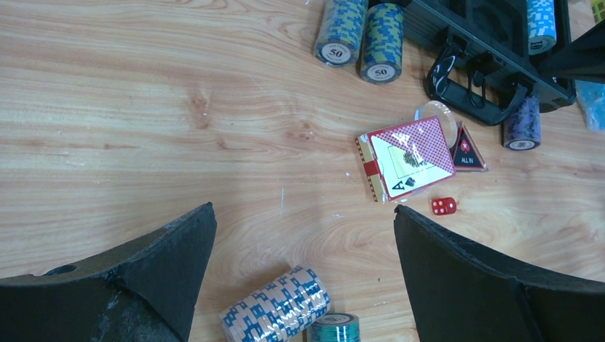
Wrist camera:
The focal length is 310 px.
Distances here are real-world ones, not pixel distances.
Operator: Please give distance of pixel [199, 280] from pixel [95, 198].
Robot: Best guess: 121 mm.
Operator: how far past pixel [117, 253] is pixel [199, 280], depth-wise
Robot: By about 39 mm.
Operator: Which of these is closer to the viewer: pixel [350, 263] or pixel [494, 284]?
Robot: Closer: pixel [494, 284]
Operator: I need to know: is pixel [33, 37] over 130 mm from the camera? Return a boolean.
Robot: True
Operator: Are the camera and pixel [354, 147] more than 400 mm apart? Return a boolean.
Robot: False
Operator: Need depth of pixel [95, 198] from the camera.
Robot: Somewhere near 202 mm.
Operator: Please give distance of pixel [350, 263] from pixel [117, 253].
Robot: About 217 mm.
